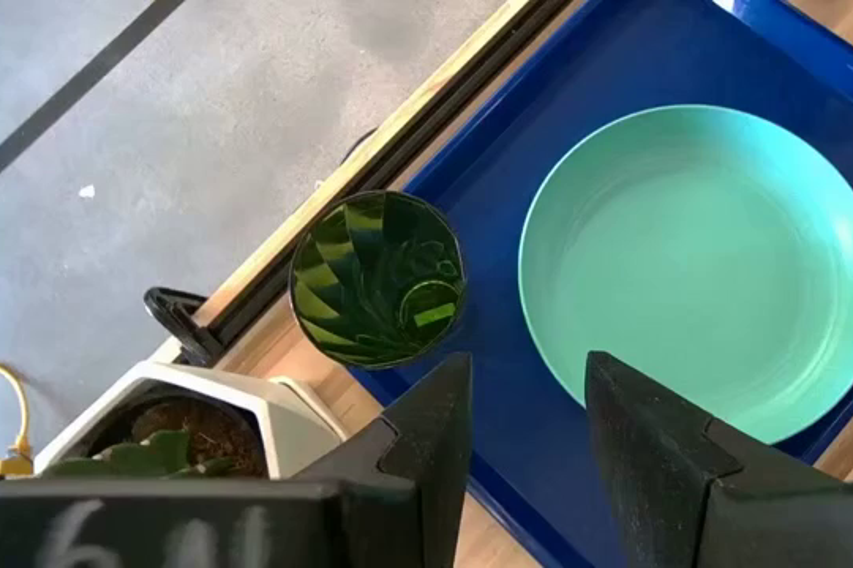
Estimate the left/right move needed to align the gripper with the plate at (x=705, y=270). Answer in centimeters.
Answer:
Taken left-right from the claw, the plate at (x=705, y=270) is located 15.8 centimeters to the right.
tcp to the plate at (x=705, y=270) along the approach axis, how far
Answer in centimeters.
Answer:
For the fingertips to be even with the plate at (x=705, y=270), the arm must advance 28.4 centimeters.
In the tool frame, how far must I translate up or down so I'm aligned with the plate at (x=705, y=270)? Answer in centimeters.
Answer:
In the tool frame, the vertical correction needed to align with the plate at (x=705, y=270) is 6.7 centimeters down.
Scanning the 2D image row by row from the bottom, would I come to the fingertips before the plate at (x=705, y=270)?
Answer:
Yes.
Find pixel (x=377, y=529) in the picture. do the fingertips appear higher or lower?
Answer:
The fingertips are higher in the picture.
